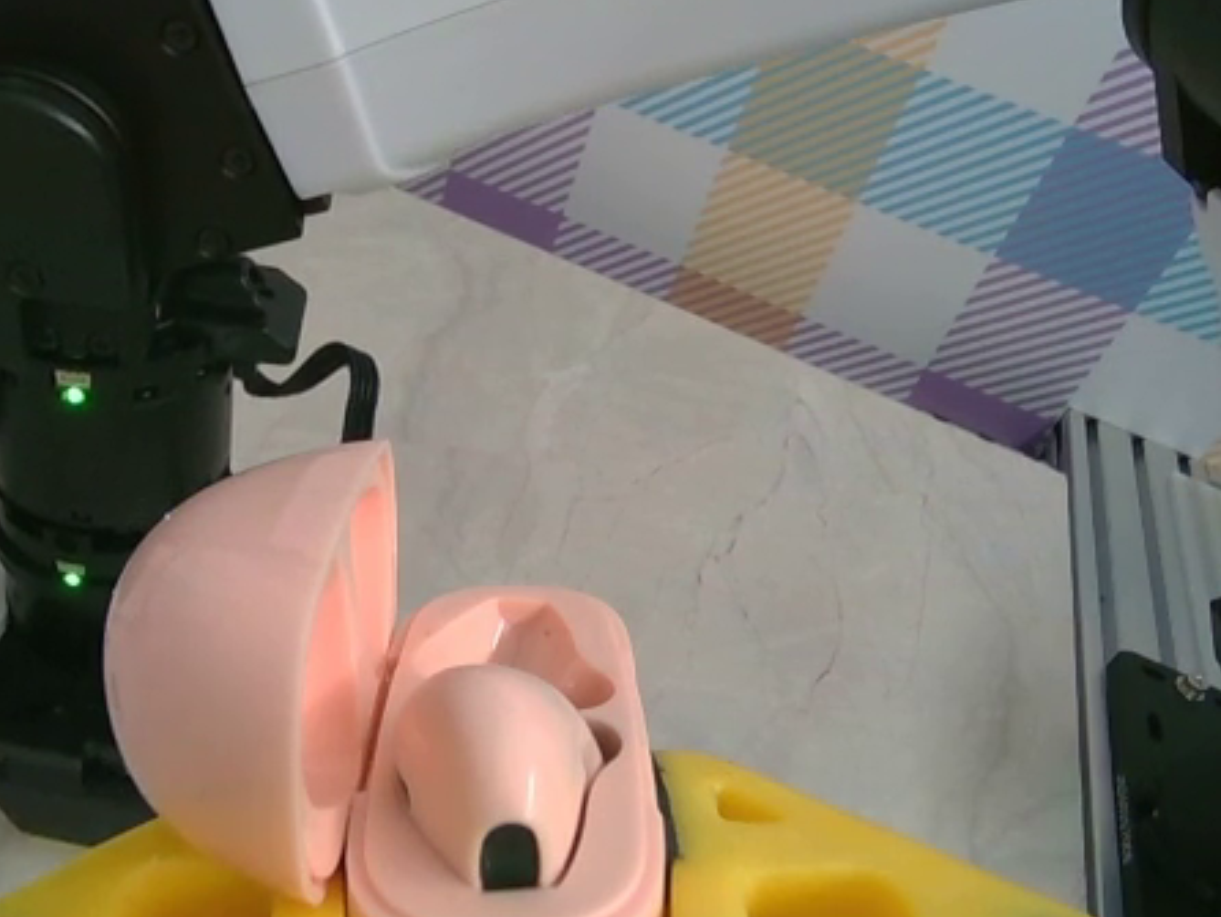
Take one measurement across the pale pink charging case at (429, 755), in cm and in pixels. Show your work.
Actual size ≈ 3.4 cm
Edges: (124, 755), (650, 755)
Apparent size = 650 − 124 = 526 px
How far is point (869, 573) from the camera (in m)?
0.525
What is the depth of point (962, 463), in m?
0.613
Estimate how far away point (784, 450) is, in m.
0.583
